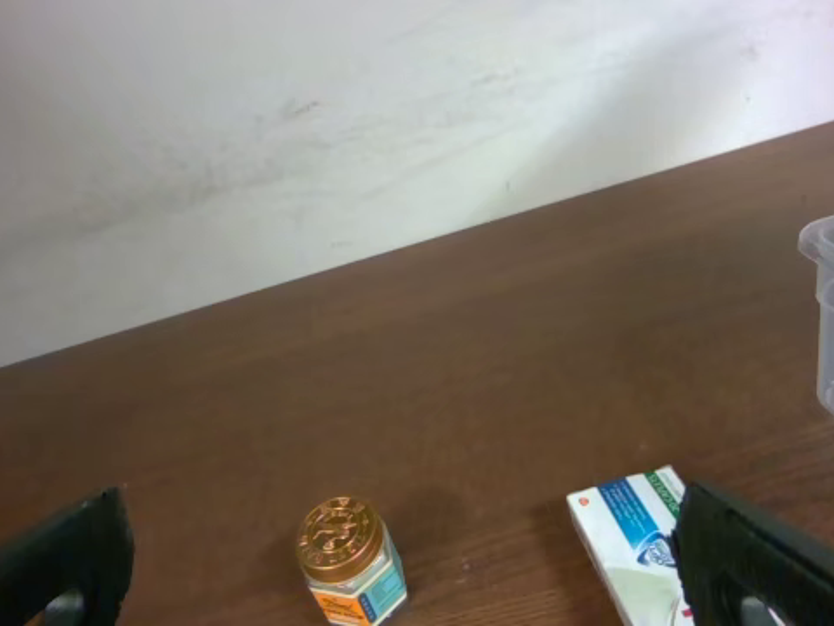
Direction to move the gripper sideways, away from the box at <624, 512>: left.
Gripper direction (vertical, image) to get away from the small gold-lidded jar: up.
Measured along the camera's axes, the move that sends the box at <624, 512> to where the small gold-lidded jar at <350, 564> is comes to 119 millimeters left, 18 millimeters down and 11 millimeters back.
